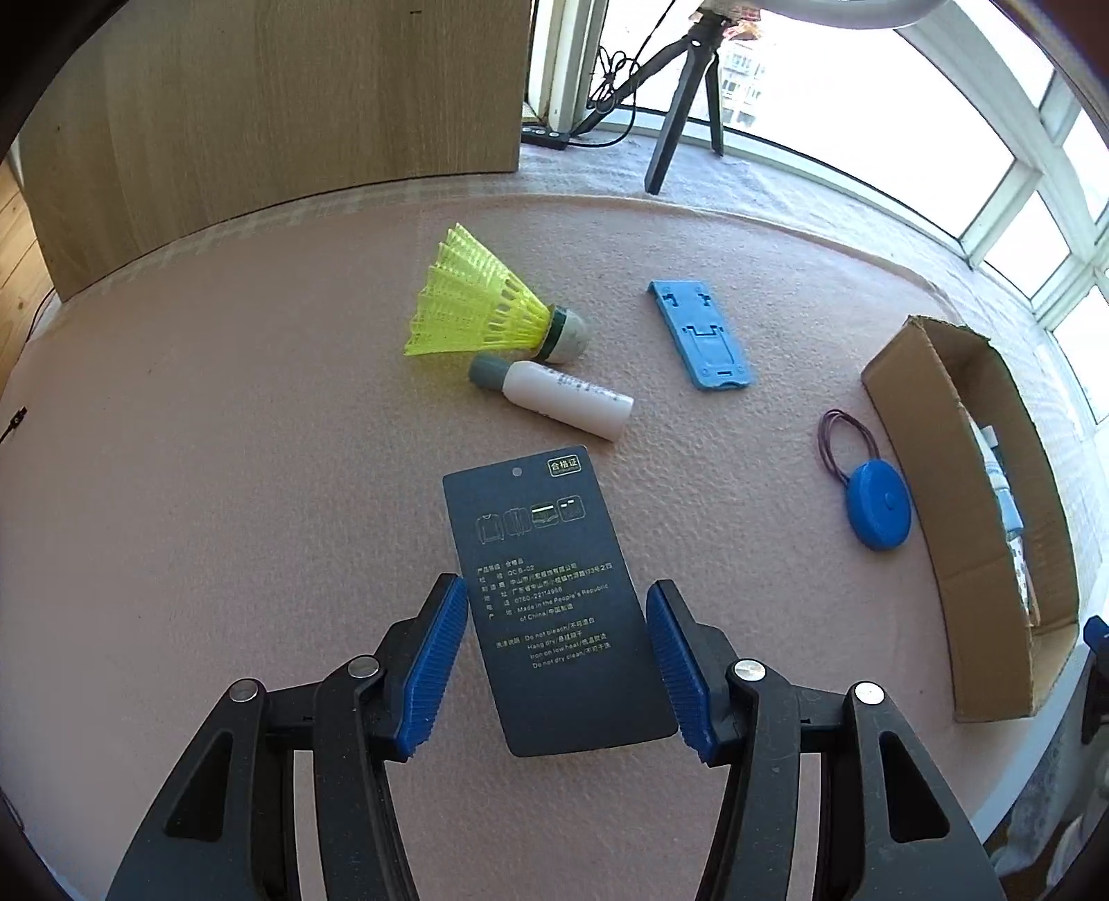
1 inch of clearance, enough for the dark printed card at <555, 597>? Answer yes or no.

no

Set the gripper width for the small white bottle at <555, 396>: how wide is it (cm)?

1.9 centimetres

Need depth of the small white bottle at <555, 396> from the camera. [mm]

175 millimetres

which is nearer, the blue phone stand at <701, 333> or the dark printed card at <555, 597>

the dark printed card

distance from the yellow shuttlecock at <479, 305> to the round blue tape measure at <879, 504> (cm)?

21.9 centimetres

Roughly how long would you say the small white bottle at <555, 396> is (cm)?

7.1 centimetres

